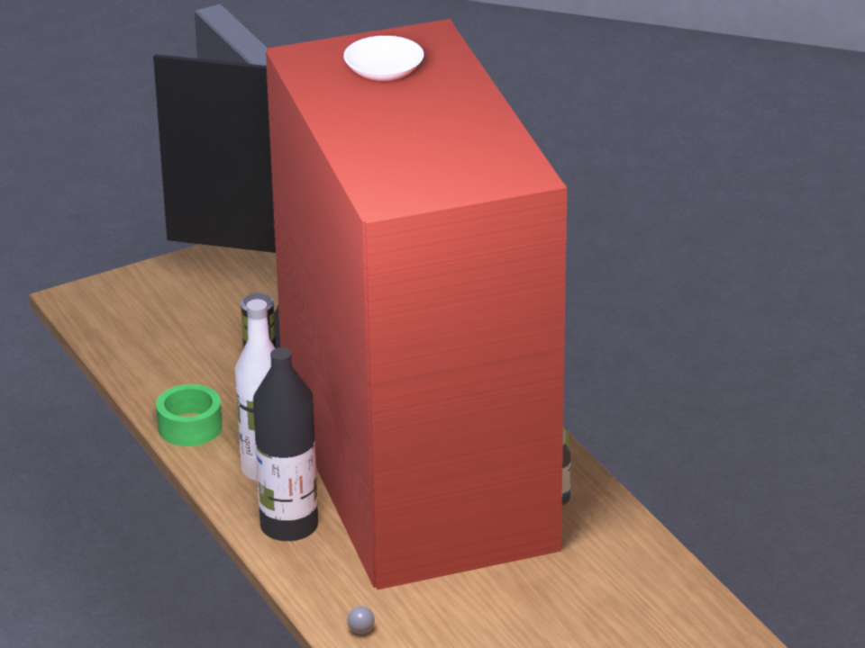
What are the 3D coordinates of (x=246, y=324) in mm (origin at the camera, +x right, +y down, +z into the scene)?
(-297, 1, 4631)

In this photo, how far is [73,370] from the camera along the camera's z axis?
20.436 ft

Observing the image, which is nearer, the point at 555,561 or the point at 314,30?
the point at 555,561

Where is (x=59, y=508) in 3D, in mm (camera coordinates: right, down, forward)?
(-748, 372, 5824)

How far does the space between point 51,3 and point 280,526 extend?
3.601 meters

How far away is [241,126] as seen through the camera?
15.087ft

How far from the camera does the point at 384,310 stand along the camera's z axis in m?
3.965

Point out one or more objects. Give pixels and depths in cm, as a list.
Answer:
- bottle [286, 452]: 423.7 cm

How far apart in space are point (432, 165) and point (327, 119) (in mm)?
197

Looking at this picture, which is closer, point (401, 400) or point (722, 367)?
point (401, 400)

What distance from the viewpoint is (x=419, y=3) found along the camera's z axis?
761.4cm

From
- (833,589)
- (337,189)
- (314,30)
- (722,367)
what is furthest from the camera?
(314,30)

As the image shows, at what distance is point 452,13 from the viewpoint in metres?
7.566

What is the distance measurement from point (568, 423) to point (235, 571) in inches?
32.40

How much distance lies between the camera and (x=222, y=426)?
457.4 centimetres

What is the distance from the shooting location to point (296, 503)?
14.086 ft

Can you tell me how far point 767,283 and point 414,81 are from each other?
2.421 m

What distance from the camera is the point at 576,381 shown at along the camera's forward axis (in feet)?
20.253
